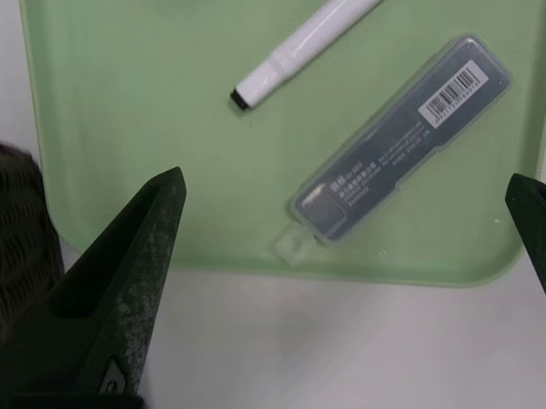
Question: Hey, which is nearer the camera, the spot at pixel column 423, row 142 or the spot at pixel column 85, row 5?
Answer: spot at pixel column 423, row 142

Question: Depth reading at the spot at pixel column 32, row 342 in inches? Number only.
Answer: 2.9

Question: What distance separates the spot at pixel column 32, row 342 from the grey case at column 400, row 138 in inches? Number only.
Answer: 7.2

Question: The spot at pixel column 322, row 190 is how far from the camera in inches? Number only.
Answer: 9.0

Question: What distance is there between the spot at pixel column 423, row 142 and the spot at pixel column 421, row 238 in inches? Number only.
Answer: 2.3

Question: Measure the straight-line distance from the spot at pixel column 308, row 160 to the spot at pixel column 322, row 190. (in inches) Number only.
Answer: 0.8

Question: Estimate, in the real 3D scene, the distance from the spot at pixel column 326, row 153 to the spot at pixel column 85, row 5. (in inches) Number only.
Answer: 6.0

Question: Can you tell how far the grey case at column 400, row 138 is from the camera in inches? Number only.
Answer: 8.4

